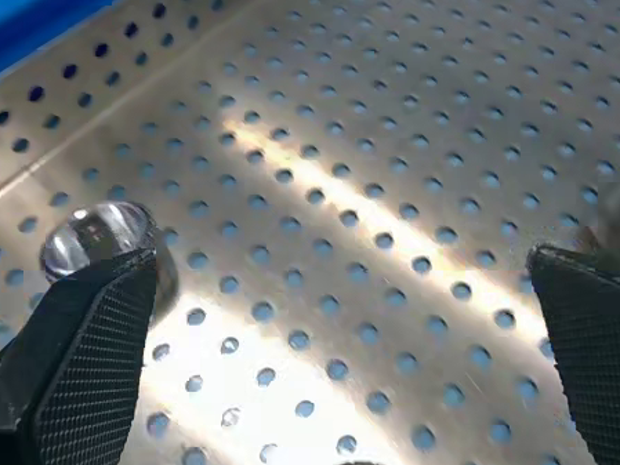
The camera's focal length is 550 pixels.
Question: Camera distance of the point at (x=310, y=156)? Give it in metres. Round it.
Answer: 0.23 m

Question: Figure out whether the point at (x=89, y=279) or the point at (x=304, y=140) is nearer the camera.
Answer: The point at (x=89, y=279)

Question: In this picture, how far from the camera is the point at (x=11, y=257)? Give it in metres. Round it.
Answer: 0.20 m

